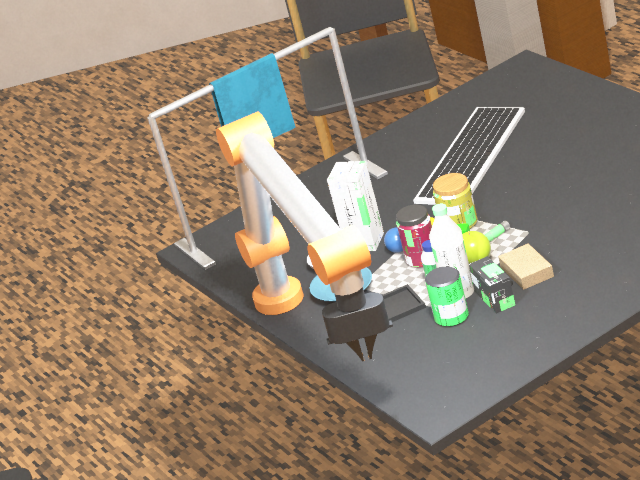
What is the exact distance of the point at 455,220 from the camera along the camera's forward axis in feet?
13.01

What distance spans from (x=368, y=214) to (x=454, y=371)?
55.1cm

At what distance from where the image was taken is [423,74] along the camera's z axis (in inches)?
221.44

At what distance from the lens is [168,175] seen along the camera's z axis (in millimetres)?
4048

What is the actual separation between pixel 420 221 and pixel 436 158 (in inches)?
19.25

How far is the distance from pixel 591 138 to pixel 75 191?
277.7 centimetres

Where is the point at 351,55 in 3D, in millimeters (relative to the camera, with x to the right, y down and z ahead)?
(106, -621, 5864)

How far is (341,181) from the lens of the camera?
392.1 centimetres

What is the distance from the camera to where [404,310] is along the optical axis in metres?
3.76

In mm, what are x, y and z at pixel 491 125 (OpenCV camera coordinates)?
(427, -285, 4339)

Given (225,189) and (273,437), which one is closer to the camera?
(273,437)

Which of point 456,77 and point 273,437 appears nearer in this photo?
point 273,437

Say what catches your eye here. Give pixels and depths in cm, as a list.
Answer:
- bottle (450, 246): 369.0 cm
- can (446, 296): 364.2 cm

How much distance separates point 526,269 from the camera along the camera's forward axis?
3.75 metres

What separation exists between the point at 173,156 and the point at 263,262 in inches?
109.48

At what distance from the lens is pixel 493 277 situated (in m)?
3.67

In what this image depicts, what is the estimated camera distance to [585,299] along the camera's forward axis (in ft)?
12.00

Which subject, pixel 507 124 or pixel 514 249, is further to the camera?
pixel 507 124
